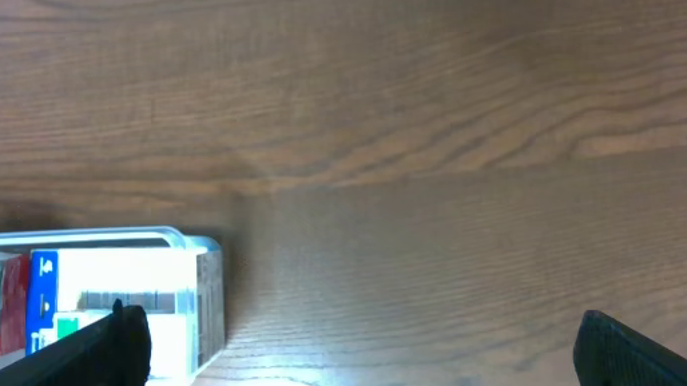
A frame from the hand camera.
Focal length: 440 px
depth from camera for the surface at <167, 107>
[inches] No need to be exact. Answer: 17 in.
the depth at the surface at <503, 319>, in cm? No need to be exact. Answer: 37 cm.
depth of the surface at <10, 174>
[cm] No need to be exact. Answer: 46 cm.
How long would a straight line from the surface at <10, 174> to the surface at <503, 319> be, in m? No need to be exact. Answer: 0.51 m.
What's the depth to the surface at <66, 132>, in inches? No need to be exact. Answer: 18 in.
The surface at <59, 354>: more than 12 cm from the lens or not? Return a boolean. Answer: False
